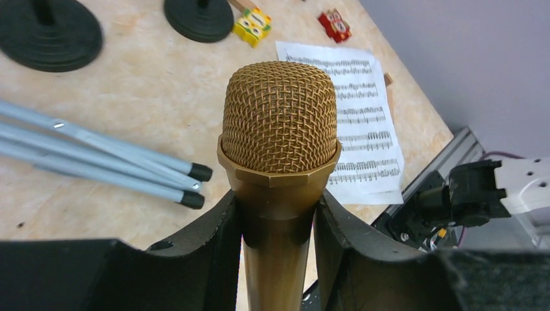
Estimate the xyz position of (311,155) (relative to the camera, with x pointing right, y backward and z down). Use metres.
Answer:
(0.011, -0.100, 0.000)

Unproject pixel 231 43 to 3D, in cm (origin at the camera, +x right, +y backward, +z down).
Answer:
(-8.1, -46.6, -18.7)

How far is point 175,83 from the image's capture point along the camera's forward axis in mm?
399

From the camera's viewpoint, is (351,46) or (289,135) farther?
(351,46)

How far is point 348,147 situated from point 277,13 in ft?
0.964

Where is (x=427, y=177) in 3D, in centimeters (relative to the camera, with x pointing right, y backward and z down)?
(29.7, -55.8, 4.3)

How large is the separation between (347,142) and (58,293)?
1.620 ft

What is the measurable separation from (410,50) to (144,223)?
2.343ft

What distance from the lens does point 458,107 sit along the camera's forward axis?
69.0 cm

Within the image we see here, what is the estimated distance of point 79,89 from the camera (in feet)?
1.117

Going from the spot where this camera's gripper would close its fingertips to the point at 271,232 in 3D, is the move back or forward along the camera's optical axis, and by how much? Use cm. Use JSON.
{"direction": "back", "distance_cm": 3.1}

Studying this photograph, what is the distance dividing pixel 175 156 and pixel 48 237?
15.3 centimetres

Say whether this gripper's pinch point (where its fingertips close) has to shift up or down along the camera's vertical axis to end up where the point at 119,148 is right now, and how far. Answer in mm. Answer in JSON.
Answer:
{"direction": "up", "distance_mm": 27}

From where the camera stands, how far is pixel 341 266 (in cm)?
7.3

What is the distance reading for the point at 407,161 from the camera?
558 millimetres

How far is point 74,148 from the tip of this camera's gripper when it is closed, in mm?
233

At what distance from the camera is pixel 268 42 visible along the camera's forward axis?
504 mm

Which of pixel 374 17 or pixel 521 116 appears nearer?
pixel 521 116

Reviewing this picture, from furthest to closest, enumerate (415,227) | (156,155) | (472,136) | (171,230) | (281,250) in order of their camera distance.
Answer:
(472,136) > (415,227) > (171,230) > (156,155) > (281,250)

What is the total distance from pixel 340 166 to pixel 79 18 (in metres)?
0.425

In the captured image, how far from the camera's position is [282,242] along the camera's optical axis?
0.121 meters

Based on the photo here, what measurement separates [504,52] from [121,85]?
0.716m

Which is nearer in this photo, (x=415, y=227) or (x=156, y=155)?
(x=156, y=155)

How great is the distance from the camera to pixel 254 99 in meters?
0.097

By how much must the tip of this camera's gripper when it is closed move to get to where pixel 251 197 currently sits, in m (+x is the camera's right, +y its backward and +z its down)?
(-0.011, 0.041, -0.003)

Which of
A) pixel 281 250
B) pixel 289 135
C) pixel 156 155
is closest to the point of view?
pixel 289 135

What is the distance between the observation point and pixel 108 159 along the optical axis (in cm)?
28.2
